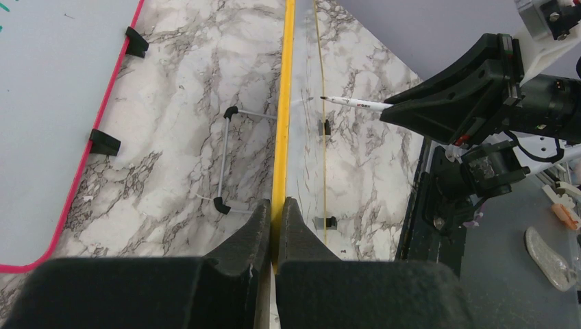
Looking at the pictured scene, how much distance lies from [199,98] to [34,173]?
8.41 inches

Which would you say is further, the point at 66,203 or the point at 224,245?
the point at 66,203

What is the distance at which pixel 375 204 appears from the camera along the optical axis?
50.2 cm

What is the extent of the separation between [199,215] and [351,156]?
0.279 metres

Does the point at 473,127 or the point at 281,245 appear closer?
the point at 281,245

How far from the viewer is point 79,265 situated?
0.109 feet

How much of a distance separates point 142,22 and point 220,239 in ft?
1.061

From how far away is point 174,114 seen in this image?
0.388 m

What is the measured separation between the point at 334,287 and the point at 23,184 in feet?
1.015

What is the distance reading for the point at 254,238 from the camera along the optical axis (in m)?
0.092

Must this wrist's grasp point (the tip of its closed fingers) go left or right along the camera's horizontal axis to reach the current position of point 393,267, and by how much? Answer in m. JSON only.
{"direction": "right", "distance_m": 0.019}

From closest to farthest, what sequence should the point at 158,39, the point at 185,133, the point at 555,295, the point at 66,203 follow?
the point at 66,203
the point at 185,133
the point at 158,39
the point at 555,295

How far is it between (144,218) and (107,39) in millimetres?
207

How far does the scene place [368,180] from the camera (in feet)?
1.690

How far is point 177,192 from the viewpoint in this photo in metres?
0.354

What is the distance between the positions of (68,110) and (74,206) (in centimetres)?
9.7

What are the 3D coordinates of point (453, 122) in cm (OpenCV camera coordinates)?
(16.4, -4.7, 30.2)

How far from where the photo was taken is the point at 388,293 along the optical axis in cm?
3.2

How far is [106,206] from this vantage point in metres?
0.314

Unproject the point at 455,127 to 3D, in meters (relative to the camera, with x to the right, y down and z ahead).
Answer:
(0.168, -0.042, 0.306)

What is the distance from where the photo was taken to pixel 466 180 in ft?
1.748

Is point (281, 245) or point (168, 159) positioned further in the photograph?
point (168, 159)

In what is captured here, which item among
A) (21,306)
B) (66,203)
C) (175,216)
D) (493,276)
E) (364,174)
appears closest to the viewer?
(21,306)

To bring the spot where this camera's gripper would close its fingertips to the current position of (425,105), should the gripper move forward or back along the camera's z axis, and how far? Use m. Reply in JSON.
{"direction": "forward", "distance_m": 0.153}

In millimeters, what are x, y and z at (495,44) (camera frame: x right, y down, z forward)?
(181, -110, 263)

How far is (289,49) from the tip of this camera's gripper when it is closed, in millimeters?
96

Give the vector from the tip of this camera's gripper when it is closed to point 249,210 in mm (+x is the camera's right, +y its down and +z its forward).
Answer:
(-49, 36, 233)
